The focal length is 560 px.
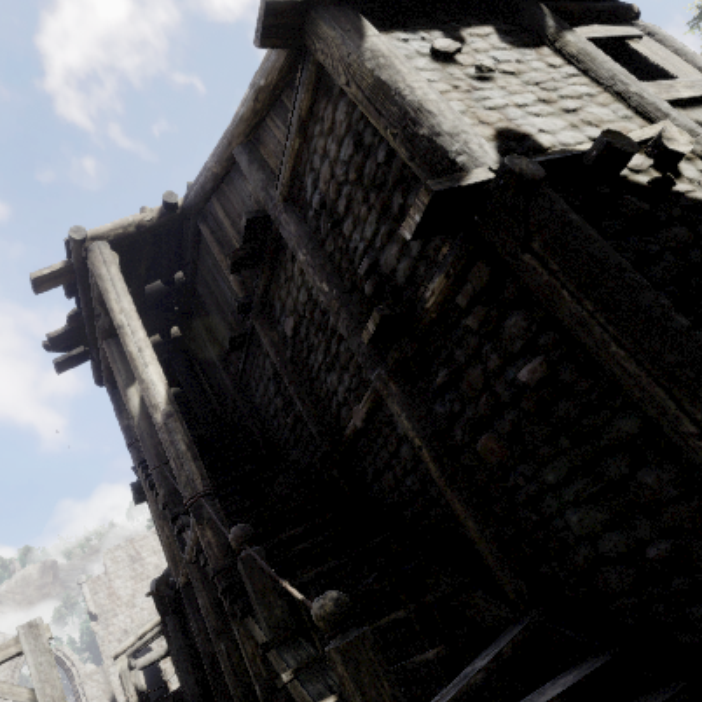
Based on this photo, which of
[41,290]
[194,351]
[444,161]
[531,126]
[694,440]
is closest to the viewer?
[694,440]

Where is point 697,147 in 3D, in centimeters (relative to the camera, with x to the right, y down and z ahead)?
(320, -190, 567)

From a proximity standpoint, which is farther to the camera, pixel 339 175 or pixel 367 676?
pixel 339 175

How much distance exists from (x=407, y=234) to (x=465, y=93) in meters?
1.90

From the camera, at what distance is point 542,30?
6.59 m

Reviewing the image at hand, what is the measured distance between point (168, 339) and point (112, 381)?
1.97 m

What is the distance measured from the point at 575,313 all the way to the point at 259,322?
6106mm

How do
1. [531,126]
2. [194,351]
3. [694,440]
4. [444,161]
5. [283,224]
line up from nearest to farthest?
[694,440] → [444,161] → [531,126] → [283,224] → [194,351]

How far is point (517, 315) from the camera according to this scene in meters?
4.58

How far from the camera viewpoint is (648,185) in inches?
200

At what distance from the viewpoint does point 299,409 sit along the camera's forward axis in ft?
29.9

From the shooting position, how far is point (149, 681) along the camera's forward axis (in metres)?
35.6

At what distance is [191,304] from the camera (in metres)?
12.3

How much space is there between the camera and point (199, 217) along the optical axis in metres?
10.4

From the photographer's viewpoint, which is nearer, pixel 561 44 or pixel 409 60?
pixel 409 60

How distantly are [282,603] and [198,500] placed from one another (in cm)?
226

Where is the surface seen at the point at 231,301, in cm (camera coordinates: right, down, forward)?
(-232, -94, 1044)

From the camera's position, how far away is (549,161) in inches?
183

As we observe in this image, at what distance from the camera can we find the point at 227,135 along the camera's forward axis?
812 centimetres

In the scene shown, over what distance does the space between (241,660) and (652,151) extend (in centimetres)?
865

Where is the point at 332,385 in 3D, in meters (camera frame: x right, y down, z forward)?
(-0.30, 0.48, 7.78)

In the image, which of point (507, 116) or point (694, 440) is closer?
point (694, 440)

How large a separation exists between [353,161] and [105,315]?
21.7 feet
